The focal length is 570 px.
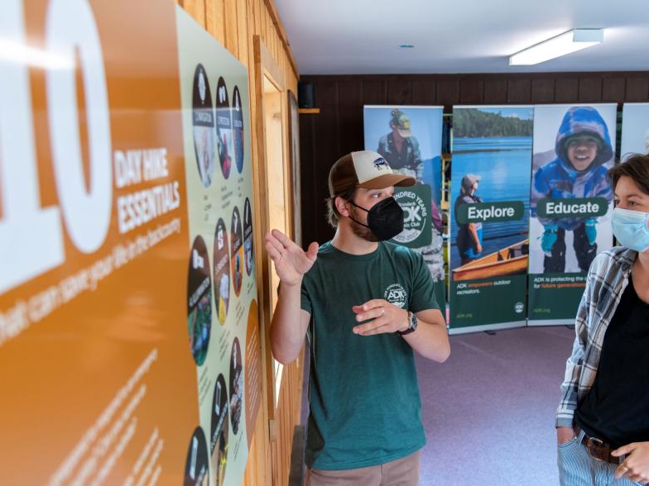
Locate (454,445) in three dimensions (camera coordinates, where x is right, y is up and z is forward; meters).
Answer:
(0.82, -1.27, 3.56)

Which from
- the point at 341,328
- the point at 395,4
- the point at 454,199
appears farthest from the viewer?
the point at 454,199

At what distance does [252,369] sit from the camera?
1.46 meters

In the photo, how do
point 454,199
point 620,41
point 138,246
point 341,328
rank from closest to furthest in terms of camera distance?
point 138,246 → point 341,328 → point 620,41 → point 454,199

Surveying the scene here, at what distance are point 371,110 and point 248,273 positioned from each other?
396cm

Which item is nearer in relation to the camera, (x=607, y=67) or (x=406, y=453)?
(x=406, y=453)

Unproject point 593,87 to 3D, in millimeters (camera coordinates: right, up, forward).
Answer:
(2852, 1652, 5938)

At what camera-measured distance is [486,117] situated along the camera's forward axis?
5303 mm

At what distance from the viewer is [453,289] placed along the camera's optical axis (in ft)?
17.9

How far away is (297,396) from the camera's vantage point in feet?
12.7

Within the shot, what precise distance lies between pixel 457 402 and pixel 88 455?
13.1 feet

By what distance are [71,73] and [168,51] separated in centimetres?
30

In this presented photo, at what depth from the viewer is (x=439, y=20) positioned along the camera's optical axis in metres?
3.11

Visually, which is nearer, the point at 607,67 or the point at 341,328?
the point at 341,328

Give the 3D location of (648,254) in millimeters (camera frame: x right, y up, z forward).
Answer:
(1018, -35, 1756)

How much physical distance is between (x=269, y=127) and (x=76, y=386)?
103 inches

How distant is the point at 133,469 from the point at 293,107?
3.35m

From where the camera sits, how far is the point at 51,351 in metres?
0.42

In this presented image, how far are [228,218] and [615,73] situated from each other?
598 centimetres

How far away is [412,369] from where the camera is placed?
1.78 meters

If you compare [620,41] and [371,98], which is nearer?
[620,41]

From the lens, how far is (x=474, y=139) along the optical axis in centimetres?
532

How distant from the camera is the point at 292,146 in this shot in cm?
350
